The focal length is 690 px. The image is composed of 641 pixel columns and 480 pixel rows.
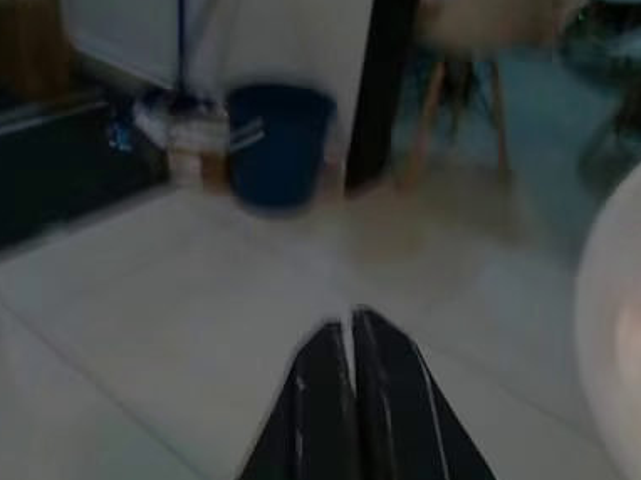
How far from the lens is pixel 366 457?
75 mm

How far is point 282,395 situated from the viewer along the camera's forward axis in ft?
0.316

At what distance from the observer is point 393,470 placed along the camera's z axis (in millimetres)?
73

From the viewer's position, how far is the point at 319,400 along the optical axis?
83 mm

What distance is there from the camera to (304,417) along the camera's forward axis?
0.264 feet

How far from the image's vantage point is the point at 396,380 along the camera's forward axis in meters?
0.088

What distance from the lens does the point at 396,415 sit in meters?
0.081
